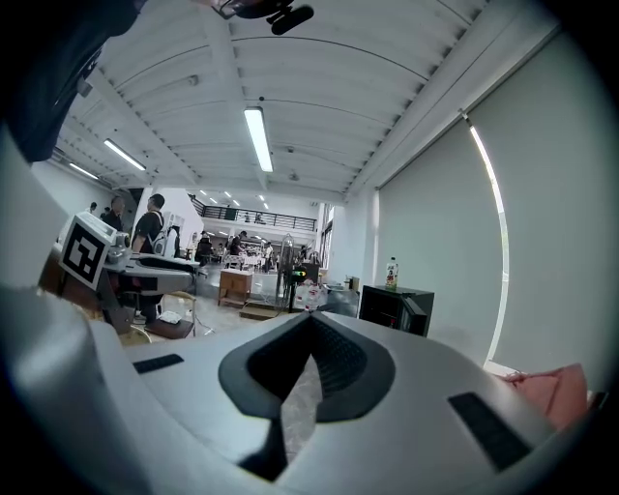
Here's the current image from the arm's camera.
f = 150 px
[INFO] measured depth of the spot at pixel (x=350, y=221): 3.33 meters
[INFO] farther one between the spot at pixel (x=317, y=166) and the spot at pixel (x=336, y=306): the spot at pixel (x=317, y=166)
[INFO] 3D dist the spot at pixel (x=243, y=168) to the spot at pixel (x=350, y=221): 2.82 meters
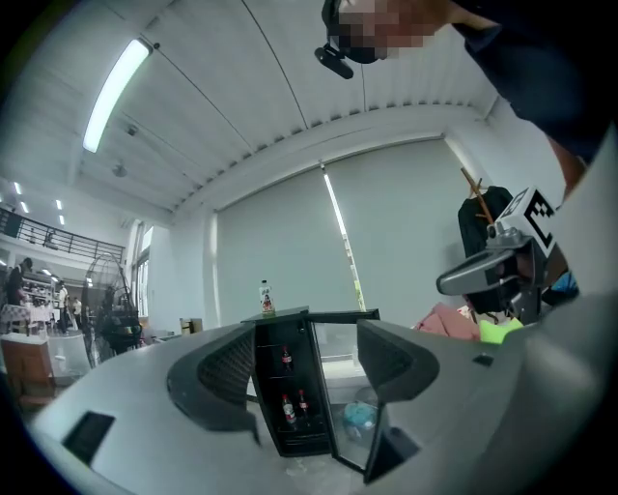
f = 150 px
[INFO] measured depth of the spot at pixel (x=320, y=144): 1.59 meters
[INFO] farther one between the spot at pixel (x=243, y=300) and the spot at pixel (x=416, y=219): the spot at pixel (x=243, y=300)
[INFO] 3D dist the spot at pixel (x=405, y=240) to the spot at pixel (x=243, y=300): 1.99 meters
